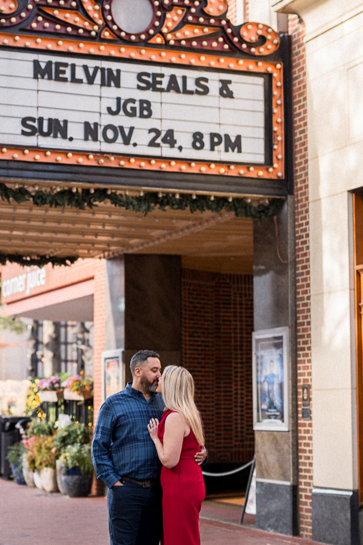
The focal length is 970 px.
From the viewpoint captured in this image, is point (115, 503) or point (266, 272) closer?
point (115, 503)

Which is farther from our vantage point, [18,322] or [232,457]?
[18,322]

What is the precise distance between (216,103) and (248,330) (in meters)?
7.79

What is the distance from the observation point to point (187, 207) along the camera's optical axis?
39.5ft

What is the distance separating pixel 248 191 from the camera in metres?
11.7

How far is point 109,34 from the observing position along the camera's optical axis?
11019mm

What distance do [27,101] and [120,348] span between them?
681 centimetres

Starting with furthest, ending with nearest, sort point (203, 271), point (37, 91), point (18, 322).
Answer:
point (18, 322)
point (203, 271)
point (37, 91)

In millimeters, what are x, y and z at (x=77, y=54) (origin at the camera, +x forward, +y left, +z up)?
(10818, 1162, 2446)

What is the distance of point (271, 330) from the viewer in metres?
12.2

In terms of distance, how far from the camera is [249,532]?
39.9ft

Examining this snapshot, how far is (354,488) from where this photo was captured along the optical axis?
35.1 ft

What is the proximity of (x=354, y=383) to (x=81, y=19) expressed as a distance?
5112mm

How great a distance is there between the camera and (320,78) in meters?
11.6

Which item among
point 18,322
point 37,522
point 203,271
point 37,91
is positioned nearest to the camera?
point 37,91

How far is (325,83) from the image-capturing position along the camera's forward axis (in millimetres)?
11460

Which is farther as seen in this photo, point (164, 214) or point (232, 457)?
point (232, 457)

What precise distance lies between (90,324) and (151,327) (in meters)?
26.0

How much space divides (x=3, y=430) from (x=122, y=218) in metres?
8.20

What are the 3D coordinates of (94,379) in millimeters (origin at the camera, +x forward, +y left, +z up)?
(18577, 1675, -2043)

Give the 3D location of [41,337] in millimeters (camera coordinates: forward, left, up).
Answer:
(45404, 6561, -3038)

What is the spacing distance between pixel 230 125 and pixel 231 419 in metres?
8.08

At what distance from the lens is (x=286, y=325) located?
11.9m
